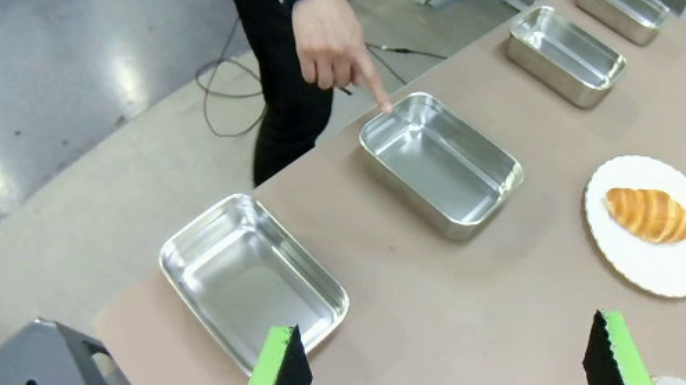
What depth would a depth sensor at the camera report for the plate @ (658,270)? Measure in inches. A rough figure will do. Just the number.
23
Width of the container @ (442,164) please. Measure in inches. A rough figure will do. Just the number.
7
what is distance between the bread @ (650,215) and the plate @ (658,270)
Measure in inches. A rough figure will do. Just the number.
3
